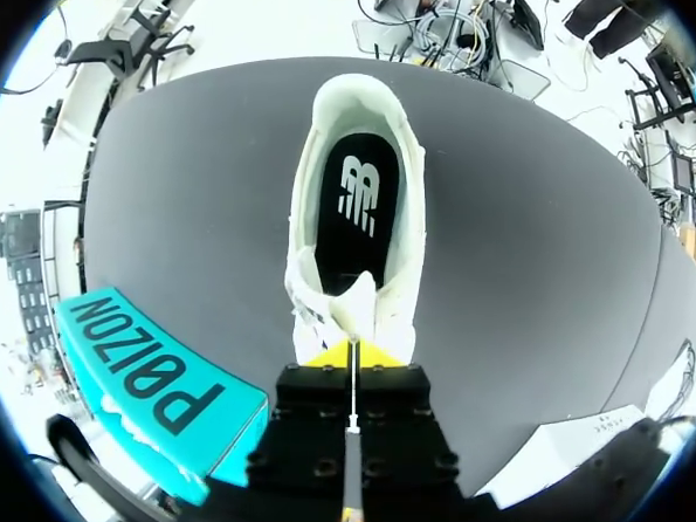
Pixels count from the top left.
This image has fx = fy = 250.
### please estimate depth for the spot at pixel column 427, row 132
From the lens, the spot at pixel column 427, row 132 is about 20.3 centimeters away.

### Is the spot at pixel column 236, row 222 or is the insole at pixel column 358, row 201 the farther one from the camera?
When the spot at pixel column 236, row 222 and the insole at pixel column 358, row 201 are compared by camera distance, the farther is the spot at pixel column 236, row 222.

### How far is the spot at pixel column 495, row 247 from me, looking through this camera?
Seen from the camera, the spot at pixel column 495, row 247 lies at a depth of 20.6 centimeters.

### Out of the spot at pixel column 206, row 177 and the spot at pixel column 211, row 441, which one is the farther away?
Depth comparison of the spot at pixel column 206, row 177 and the spot at pixel column 211, row 441: the farther is the spot at pixel column 206, row 177.

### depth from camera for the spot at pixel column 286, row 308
The z-distance from the camera to the spot at pixel column 286, row 308 is 24.9 centimeters.

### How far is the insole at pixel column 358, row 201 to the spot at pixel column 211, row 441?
The real-world distance between the insole at pixel column 358, row 201 and the spot at pixel column 211, row 441 is approximately 26.6 centimeters.

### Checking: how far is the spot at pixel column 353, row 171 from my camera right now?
The scene depth at the spot at pixel column 353, row 171 is 17.4 centimeters.

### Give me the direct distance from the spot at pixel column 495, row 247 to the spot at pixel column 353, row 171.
The real-world distance between the spot at pixel column 495, row 247 and the spot at pixel column 353, row 171 is approximately 15.0 centimeters.

